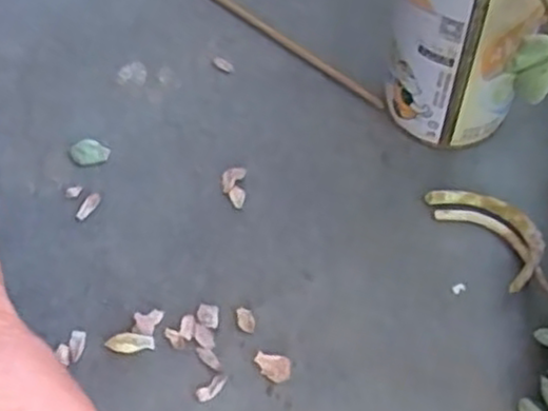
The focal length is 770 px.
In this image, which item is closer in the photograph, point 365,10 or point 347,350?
point 347,350

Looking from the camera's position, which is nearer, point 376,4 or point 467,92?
point 467,92

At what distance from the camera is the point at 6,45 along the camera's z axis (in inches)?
17.03

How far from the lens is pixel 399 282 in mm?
354

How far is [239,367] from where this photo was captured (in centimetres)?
33.4

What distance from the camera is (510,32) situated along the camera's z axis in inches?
12.55

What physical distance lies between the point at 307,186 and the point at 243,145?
0.040 meters

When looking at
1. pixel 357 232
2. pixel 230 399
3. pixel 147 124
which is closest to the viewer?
pixel 230 399

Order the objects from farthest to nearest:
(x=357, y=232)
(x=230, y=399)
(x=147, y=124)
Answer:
(x=147, y=124) → (x=357, y=232) → (x=230, y=399)

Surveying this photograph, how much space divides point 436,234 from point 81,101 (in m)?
0.197

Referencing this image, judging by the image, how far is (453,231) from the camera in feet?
1.200

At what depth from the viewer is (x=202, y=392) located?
0.328 m

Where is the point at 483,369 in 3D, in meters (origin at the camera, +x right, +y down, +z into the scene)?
(0.090, 0.070, 0.331)

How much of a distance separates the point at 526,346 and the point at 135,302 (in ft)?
0.569

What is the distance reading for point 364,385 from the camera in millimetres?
330

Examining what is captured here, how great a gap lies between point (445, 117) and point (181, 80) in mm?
144

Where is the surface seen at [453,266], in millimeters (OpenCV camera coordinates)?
(84, 28, 356)

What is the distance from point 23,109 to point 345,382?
0.218 m

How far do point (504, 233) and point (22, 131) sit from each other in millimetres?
247

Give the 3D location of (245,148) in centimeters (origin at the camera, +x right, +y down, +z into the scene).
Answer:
(-1.5, -2.9, 39.0)

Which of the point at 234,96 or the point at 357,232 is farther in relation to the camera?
the point at 234,96

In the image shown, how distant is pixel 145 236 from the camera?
367 mm

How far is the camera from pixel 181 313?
0.346 meters
